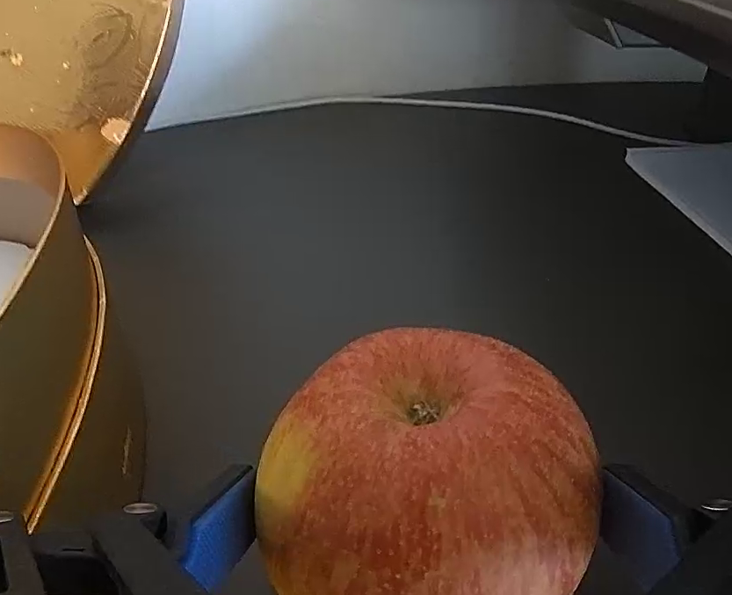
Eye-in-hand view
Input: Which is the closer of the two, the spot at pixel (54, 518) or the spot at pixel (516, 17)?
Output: the spot at pixel (54, 518)
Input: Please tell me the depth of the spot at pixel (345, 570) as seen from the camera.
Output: 0.100 m
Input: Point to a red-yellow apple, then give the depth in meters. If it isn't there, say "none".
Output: (426, 483), 0.100 m
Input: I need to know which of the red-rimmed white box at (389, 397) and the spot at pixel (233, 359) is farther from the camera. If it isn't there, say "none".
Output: none
